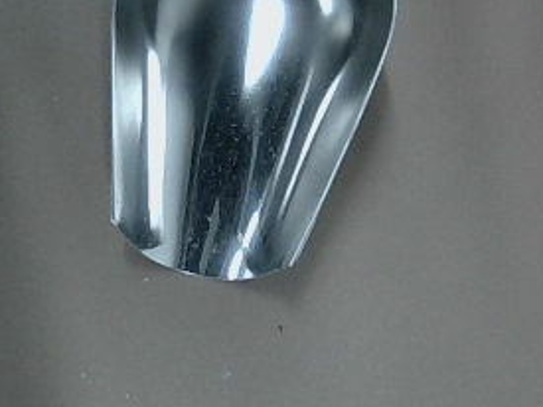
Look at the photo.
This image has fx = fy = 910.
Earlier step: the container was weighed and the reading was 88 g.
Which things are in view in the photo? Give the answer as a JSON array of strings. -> ["shiny metal scoop", "plain surface"]
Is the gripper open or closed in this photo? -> It can't be told, because no gripper fingers or jaws are visible.
i need the depth for the metal scoop seen at (x=245, y=91)
(in m) Roughly is fine. Just the number. -> 0.33
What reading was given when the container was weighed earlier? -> The reading was 88 g.
Need depth of the spot at (x=160, y=400) from the camera. (in m) Roughly is fine. Just the number. -> 0.35
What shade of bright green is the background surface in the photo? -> It's not green; it's greyish brown.
Estimate depth: the spot at (x=76, y=334). (in m) Roughly is fine. Just the number. -> 0.34
